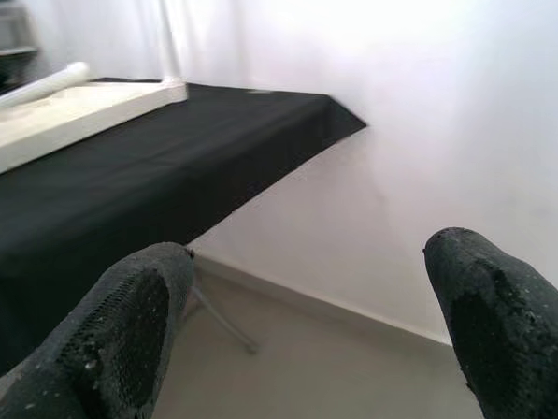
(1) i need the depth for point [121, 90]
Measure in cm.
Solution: 83 cm
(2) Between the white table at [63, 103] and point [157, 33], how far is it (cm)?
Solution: 26 cm
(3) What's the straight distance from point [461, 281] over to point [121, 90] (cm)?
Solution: 89 cm
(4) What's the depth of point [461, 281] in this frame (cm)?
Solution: 8 cm
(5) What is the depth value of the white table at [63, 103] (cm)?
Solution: 79 cm
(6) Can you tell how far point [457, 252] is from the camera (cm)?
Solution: 9 cm
